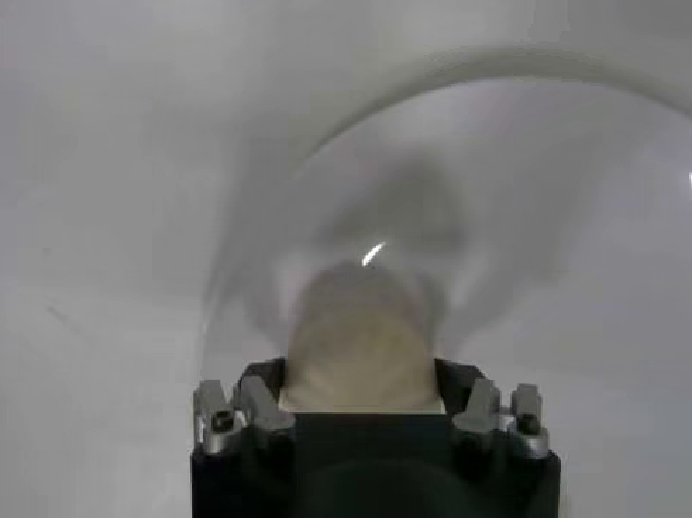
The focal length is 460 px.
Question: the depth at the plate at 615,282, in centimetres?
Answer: The plate at 615,282 sits about 24.1cm away.

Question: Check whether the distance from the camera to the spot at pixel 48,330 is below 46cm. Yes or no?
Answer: yes

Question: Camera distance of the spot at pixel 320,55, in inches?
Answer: It's about 9.4in away.

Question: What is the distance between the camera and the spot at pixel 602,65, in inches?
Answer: It's 9.4in away.

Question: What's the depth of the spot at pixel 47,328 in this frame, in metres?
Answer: Roughly 0.254m from the viewpoint.

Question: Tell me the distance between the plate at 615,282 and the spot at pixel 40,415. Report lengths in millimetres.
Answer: 325mm

